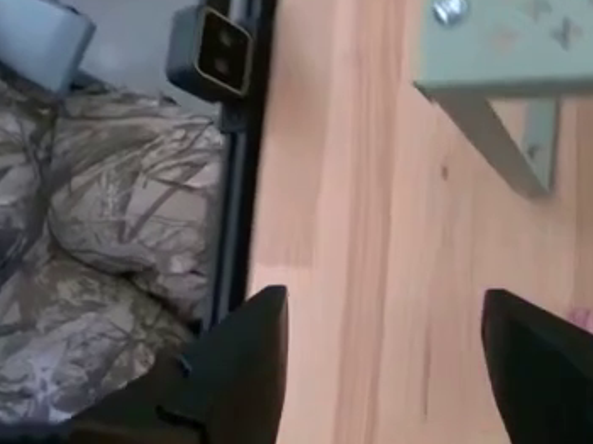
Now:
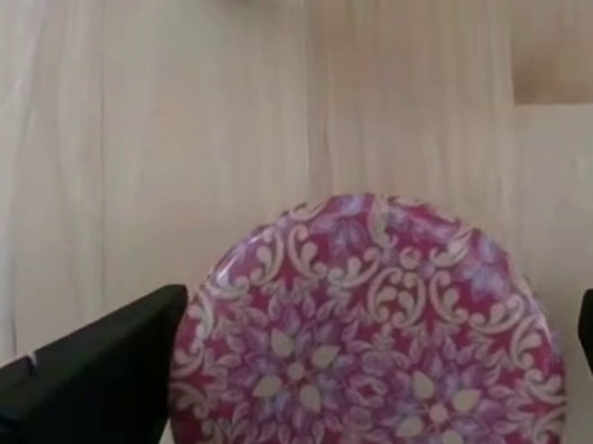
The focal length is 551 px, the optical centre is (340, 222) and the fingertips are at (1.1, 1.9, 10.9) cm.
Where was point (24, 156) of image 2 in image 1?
[437, 271]
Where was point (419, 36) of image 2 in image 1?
out of view
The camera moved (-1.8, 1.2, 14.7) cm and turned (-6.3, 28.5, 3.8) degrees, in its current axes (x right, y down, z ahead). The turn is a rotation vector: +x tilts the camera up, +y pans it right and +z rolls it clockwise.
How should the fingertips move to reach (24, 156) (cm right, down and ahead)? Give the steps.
Same point in image 1: (437, 271)
Lens distortion: small
With the camera's turn undone = (437, 271) rotated by (6.3, -28.5, -3.8) degrees = (157, 212)
Shift in x = 157 - 24 = 133 px
Pixels from centre = 157 - 340 = -183 px
Depth = (focal length · move right - pixels from centre · move ahead) / shift = (551 · (-1.8) - (-183) · 14.7) / 133 = (-991.8 - (-2690.1)) / 133 = 1698.3 / 133 = 12.8 cm
Right of the camera = (x - centre x) · depth / focal length = (24 - 340) · 12.8 / 551 = -7.3 cm
Down from the camera = (y - centre y) · depth / focal length = (156 - 222) · 12.8 / 551 = -1.5 cm
Offset = (right, down, depth) - fingertips = (-7.3, -1.5, 12.8) - (1.1, 1.9, 10.9) = (-8.4, -3.4, 1.9) cm
Would the fingertips close on that exact spot? no
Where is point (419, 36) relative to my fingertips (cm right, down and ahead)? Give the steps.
Same point in image 1: out of view, so can't triangulate
Depth ≈ 12.5 cm
Right of the camera = (x - centre x) · depth / focal length = (419 - 340) · 12.5 / 551 = 1.8 cm
Down from the camera = (y - centre y) · depth / focal length = (36 - 222) · 12.5 / 551 = -4.2 cm
Offset = (right, down, depth) - fingertips = (1.8, -4.2, 12.5) - (1.1, 1.9, 10.9) = (0.7, -6.1, 1.6) cm
Would the fingertips close on that exact spot? no
